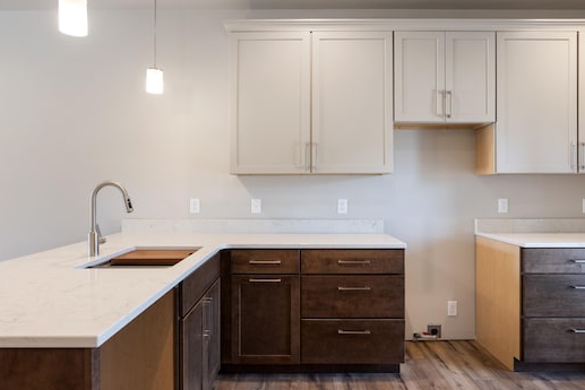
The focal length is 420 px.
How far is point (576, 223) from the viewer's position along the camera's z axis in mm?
3030

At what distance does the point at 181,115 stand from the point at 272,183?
849 millimetres

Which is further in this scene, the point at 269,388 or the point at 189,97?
the point at 189,97

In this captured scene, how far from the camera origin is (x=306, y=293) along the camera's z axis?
257cm

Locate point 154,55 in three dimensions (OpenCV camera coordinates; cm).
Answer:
(-102, -103, 317)

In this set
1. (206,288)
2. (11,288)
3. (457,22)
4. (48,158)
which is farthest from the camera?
(48,158)

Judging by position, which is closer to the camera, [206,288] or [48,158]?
[206,288]

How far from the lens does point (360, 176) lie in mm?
3143

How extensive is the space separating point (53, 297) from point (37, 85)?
8.35 feet

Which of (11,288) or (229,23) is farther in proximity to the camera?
(229,23)

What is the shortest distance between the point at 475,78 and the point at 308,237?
5.13ft

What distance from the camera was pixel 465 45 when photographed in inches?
109

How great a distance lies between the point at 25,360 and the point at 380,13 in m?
3.03

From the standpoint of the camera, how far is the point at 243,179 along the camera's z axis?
3186 millimetres

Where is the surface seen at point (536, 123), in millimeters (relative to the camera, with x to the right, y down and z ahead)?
(1659, -484, 2740)

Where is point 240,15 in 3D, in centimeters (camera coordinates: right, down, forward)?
(-39, -137, 322)

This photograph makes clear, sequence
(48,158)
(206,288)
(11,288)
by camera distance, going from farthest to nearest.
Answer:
(48,158) > (206,288) > (11,288)

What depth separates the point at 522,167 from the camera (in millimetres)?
2764

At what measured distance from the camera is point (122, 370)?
1559 millimetres

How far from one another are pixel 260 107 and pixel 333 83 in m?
0.51

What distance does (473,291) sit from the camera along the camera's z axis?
3137 millimetres

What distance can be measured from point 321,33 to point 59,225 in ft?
7.84

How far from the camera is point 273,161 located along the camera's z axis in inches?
112
